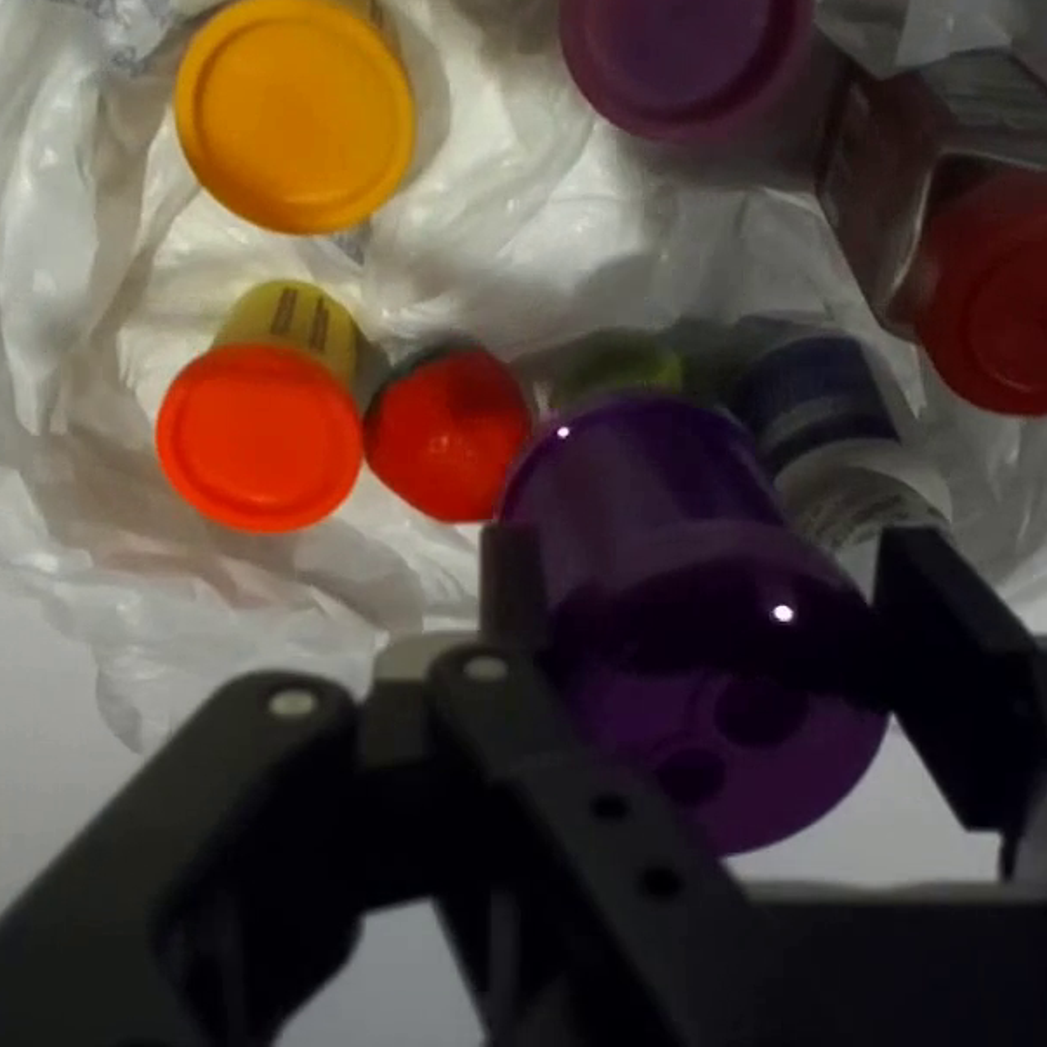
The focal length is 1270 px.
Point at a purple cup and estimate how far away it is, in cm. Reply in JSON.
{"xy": [681, 572], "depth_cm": 14.6}
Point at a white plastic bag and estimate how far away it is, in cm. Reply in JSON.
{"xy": [535, 245], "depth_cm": 33.3}
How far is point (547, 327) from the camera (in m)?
0.35
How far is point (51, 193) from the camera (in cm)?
28.9
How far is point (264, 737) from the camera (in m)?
0.11
